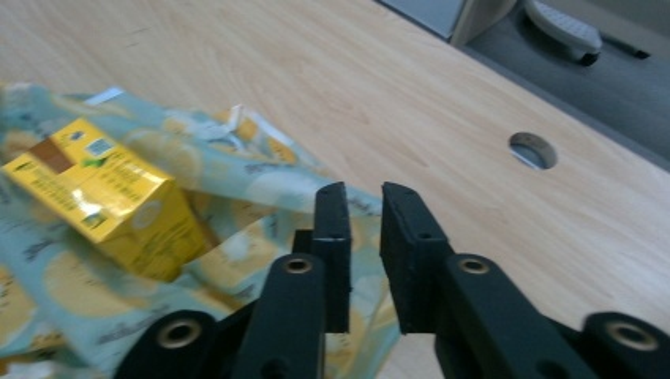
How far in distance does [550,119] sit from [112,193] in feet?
1.350

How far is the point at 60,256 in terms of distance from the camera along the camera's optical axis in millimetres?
141

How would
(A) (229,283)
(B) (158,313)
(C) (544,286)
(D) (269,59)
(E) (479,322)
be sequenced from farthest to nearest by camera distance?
(D) (269,59) > (C) (544,286) > (A) (229,283) > (B) (158,313) > (E) (479,322)

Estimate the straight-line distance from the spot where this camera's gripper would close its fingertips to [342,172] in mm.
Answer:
192

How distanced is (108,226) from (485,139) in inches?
12.90

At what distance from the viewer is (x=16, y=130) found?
7.66 inches

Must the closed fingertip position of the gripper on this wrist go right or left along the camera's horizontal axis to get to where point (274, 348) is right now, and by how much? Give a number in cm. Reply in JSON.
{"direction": "left", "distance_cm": 1.8}

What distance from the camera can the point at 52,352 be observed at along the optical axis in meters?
0.183

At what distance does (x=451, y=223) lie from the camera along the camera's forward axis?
0.937ft

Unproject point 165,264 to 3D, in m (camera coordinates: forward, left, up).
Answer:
(0.181, 0.090, -0.040)

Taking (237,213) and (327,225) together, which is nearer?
(327,225)

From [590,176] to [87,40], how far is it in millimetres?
537

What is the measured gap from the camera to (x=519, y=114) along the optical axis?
37.4cm

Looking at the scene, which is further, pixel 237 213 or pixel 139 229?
pixel 237 213

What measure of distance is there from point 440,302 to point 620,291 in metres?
0.284

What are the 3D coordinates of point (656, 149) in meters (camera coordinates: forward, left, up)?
(1.227, -1.158, 0.143)

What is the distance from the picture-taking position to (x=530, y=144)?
355mm

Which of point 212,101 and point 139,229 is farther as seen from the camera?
point 212,101

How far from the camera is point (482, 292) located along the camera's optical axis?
61mm

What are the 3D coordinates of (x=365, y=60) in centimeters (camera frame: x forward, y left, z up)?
(39.8, -3.6, 14.9)

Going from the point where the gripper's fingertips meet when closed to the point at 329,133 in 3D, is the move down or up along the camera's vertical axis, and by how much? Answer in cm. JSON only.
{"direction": "up", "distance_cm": 6.0}

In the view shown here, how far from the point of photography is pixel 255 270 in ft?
0.615

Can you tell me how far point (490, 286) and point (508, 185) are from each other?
28.5cm

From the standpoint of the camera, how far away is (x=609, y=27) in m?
1.041

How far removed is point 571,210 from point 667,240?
83mm

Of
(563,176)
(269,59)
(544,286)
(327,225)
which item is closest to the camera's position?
(327,225)

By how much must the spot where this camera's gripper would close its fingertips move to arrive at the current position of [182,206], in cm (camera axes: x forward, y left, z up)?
(5.9, 8.5, -0.2)
